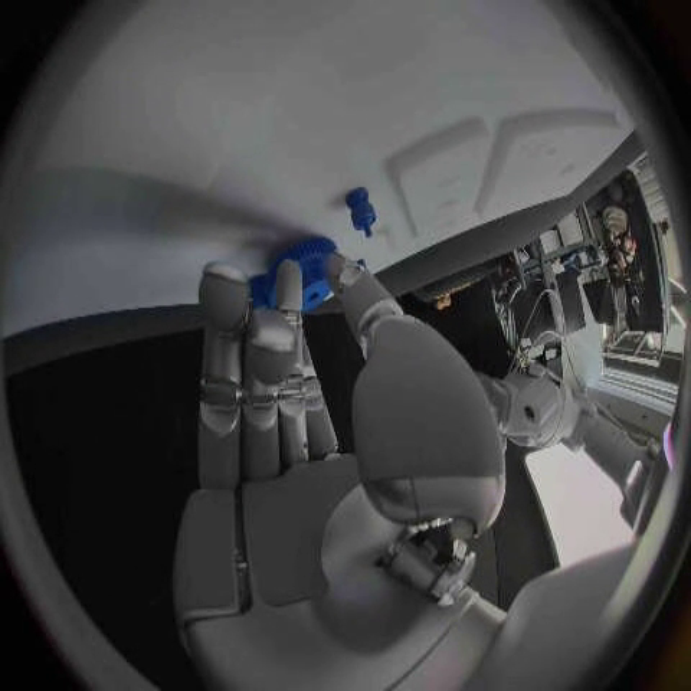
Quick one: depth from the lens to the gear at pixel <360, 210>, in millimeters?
93
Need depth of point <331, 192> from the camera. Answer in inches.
3.5
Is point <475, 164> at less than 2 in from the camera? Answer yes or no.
No
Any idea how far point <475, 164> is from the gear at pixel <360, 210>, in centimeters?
7.7
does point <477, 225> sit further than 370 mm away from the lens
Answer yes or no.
No
